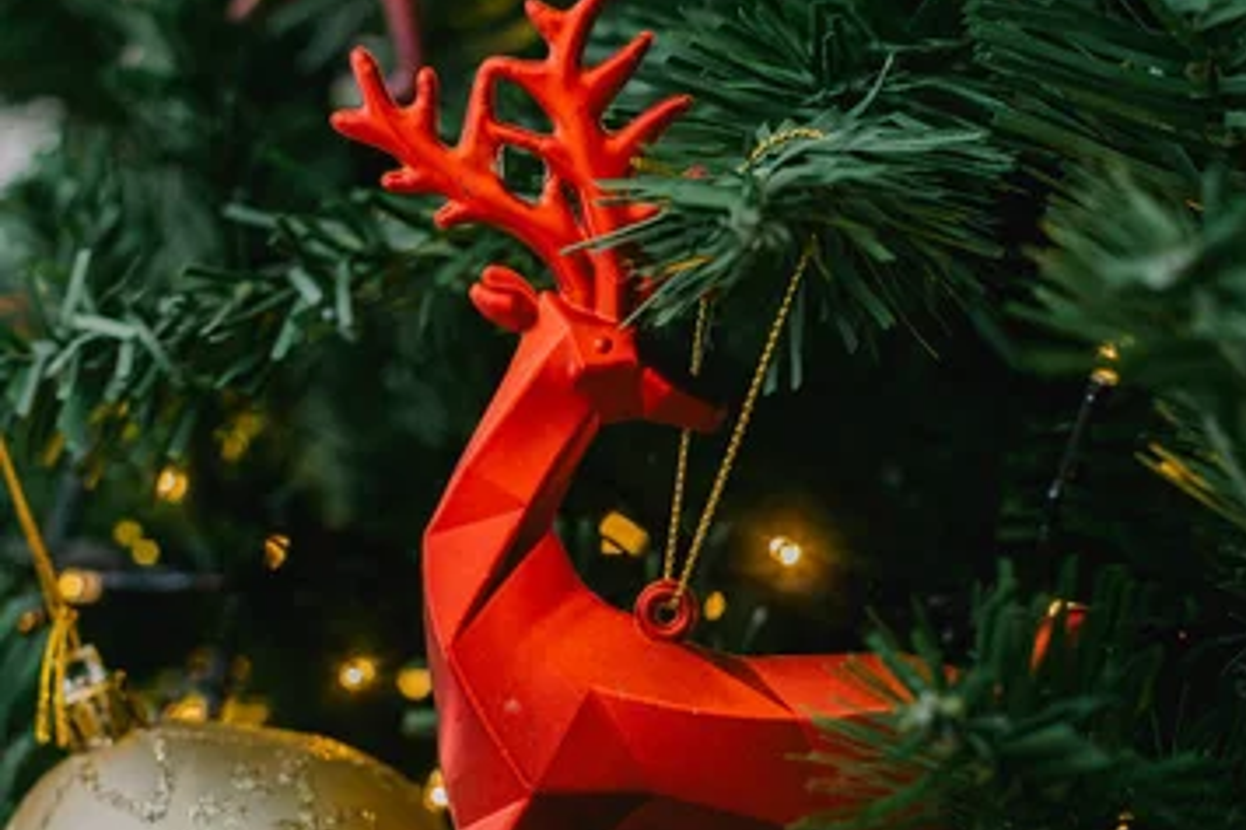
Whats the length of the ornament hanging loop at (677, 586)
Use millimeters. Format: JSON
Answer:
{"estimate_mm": 59}
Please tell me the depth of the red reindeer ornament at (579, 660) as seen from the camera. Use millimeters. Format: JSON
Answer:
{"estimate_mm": 357}
